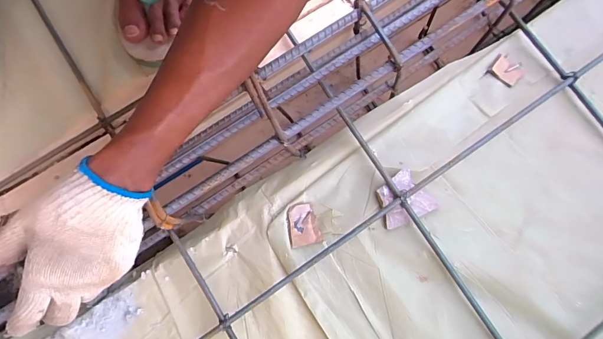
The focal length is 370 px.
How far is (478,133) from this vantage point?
42.8cm

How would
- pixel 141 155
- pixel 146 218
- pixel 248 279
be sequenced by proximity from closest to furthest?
pixel 141 155, pixel 146 218, pixel 248 279

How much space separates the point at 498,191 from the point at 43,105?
1.743 feet

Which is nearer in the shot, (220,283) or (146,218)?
(146,218)

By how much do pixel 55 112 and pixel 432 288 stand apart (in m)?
0.471

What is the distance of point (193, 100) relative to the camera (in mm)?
325

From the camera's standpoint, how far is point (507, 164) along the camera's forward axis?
0.425 m

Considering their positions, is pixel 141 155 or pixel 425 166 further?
pixel 425 166

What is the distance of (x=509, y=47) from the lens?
0.446m

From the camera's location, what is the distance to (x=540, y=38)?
1.563 ft

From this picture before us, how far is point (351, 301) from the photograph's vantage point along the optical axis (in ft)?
1.340

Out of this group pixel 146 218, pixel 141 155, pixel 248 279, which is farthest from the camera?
pixel 248 279

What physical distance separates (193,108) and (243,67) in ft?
0.190

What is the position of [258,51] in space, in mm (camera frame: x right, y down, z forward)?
(-38, -104, 328)

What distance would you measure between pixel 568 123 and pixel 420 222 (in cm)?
22.9

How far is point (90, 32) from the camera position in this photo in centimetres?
44.5

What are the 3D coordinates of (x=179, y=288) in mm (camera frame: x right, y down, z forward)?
(-137, 133, 415)

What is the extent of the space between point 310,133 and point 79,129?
268 millimetres

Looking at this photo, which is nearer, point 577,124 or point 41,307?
point 41,307

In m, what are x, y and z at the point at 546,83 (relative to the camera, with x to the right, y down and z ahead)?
(0.279, -0.098, 0.424)

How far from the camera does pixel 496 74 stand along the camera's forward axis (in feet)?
1.457

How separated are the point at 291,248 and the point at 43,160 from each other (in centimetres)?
30.0

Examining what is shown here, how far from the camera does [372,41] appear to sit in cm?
41.4
